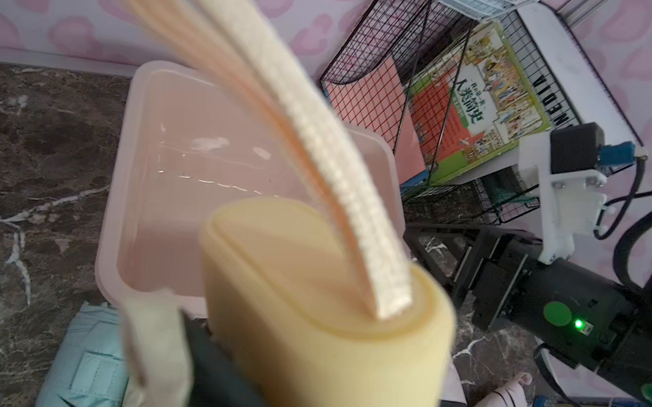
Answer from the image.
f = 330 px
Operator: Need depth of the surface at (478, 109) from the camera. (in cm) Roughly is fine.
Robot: 55 cm
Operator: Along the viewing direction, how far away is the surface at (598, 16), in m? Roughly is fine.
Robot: 0.68 m
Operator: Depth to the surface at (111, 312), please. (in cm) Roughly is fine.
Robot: 29 cm
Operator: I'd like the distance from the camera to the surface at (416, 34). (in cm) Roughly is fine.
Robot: 60 cm
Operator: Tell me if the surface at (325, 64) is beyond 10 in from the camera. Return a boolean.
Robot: true
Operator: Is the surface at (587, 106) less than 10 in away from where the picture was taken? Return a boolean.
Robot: false
